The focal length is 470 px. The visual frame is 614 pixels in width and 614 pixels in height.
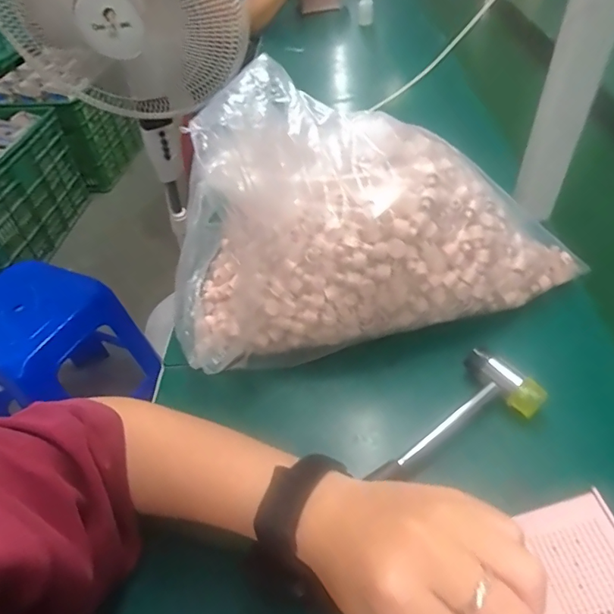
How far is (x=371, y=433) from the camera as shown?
0.482m

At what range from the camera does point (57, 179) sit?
1.848 metres

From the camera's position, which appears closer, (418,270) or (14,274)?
(418,270)

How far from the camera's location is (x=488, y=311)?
18.83 inches

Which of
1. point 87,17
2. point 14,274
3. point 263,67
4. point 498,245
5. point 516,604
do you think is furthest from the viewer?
point 14,274

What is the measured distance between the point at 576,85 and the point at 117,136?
207.6cm

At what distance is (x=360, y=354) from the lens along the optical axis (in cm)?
46.9

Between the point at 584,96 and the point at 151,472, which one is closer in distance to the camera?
the point at 151,472

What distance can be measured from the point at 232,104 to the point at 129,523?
304 mm

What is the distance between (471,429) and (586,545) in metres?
0.260

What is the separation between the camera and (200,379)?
0.463 meters

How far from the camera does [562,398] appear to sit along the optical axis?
1.516 ft

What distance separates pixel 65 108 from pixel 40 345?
1.269 metres

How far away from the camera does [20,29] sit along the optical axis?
761mm

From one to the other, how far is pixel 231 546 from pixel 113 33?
2.401 feet

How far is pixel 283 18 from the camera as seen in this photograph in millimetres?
1299

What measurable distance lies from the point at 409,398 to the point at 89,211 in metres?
2.022

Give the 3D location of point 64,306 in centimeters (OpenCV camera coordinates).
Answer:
(-51.8, -0.1, 100.6)

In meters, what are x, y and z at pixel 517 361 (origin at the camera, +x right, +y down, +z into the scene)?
(0.213, 0.055, 0.475)

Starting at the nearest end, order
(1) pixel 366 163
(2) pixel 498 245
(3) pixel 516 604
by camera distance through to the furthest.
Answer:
(3) pixel 516 604 → (1) pixel 366 163 → (2) pixel 498 245

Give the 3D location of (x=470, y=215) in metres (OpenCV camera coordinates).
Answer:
(0.153, -0.086, 0.441)

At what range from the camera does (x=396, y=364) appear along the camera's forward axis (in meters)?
0.472
